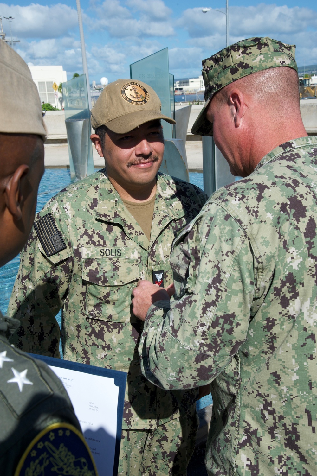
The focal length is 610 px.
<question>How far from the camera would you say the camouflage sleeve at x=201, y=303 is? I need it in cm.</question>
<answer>110.2</answer>
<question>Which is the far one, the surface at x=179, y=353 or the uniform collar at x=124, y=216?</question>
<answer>uniform collar at x=124, y=216</answer>
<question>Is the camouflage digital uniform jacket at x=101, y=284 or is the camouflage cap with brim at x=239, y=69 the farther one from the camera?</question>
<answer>camouflage digital uniform jacket</answer>
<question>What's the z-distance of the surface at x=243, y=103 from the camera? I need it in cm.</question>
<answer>118.7</answer>
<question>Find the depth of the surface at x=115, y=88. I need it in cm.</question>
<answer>149.4</answer>
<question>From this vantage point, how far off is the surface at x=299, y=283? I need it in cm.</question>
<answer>110.2</answer>
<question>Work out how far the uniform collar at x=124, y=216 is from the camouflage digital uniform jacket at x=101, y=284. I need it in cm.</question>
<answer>18.6</answer>
